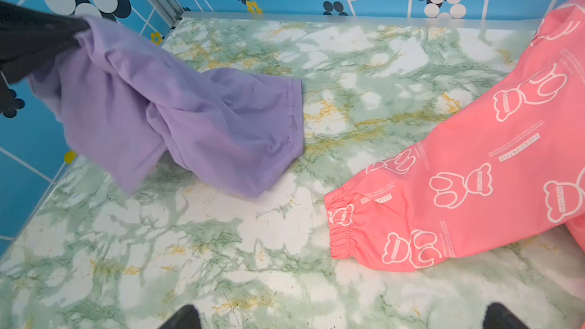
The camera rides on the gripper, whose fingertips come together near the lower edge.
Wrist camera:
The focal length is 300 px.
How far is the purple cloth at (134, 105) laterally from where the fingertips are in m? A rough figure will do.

0.22 left

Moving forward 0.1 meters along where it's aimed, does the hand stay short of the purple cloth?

Yes.

